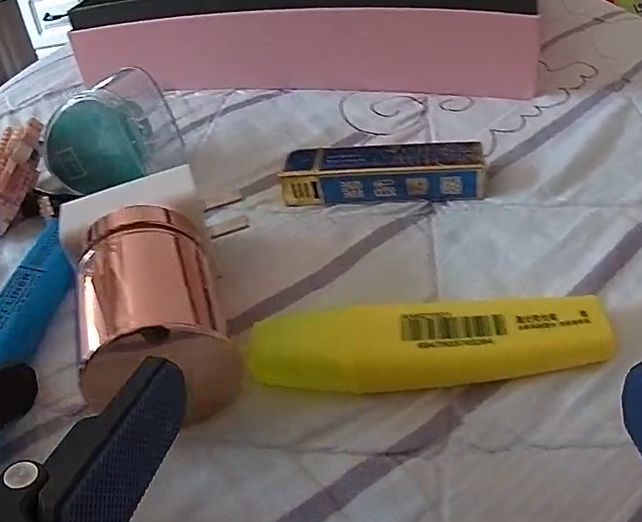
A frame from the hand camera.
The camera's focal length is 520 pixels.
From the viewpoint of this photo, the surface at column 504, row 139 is 21.4 cm away.
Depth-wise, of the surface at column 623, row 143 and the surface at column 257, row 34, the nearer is the surface at column 623, row 143.
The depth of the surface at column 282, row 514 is 12.1 cm.
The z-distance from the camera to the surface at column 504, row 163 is 20.3 cm.
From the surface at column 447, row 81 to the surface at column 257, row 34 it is 10.2 cm.
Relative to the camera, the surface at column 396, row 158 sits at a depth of 19.6 cm.
